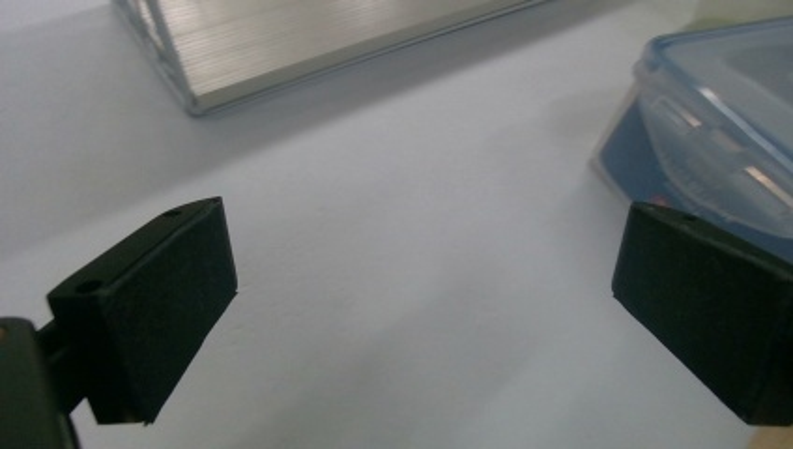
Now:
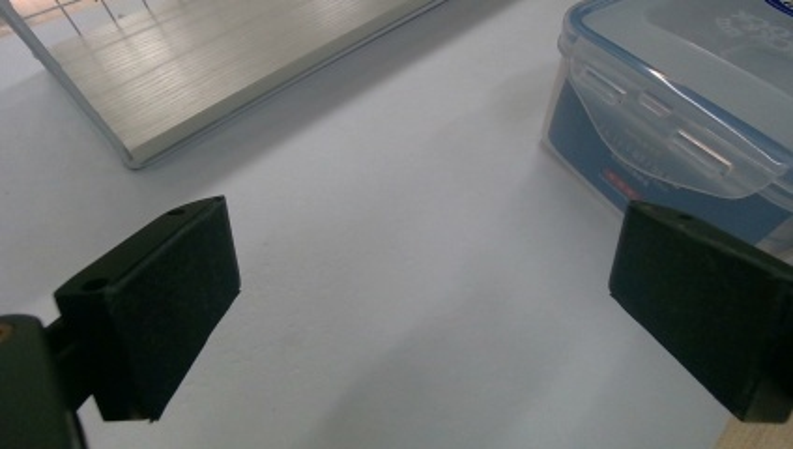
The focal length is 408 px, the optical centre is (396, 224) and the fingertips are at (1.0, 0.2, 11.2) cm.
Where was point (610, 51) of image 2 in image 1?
[690, 85]
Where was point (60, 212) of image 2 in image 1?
[116, 145]
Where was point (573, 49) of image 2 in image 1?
[649, 77]
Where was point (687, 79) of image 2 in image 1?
[761, 123]
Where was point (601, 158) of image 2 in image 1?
[652, 183]
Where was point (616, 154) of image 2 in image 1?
[673, 182]
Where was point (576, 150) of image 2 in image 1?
[627, 173]
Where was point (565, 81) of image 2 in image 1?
[632, 106]
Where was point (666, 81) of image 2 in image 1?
[744, 121]
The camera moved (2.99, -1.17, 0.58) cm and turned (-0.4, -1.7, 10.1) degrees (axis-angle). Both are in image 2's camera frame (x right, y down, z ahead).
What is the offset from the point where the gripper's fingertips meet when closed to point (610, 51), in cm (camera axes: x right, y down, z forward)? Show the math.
Same point in image 1: (690, 85)
Lens distortion: small
Corrected for the turn = (690, 85) rotated by (0.4, 1.7, -10.1) degrees = (679, 27)
Parallax in x = 679 - 610 = 69 px
Pixels from centre = 679 - 396 = 283 px
Depth = (focal length · move right - pixels from centre · move ahead) / parallax = (408 · 2.99 - 283 · 0.58) / 69 = (1219.92 - 164.14) / 69 = 1055.78 / 69 = 15.3 cm
Right of the camera = (x - centre x) · depth / focal length = (610 - 396) · 15.3 / 408 = 8.0 cm
Down from the camera = (y - centre y) · depth / focal length = (51 - 224) · 15.3 / 408 = -6.5 cm
From the fingertips = (right, down, depth) - fingertips = (8.0, -6.5, 15.3) - (1.0, 0.2, 11.2) = (7.0, -6.7, 4.1) cm
Between the fingers? no
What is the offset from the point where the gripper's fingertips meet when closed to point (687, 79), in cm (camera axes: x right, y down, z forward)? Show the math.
Same point in image 1: (761, 123)
Lens distortion: small
Corrected for the turn = (761, 123) rotated by (0.4, 1.7, -10.1) degrees = (760, 52)
Parallax in x = 760 - 687 = 73 px
Pixels from centre = 760 - 396 = 364 px
Depth = (focal length · move right - pixels from centre · move ahead) / parallax = (408 · 2.99 - 364 · 0.58) / 73 = (1219.92 - 211.12) / 73 = 1008.8 / 73 = 13.8 cm
Right of the camera ≈ 10.0 cm
Down from the camera ≈ -5.0 cm
From the fingertips = (right, down, depth) - fingertips = (10.0, -5.0, 13.8) - (1.0, 0.2, 11.2) = (9.0, -5.2, 2.6) cm
Between the fingers? no
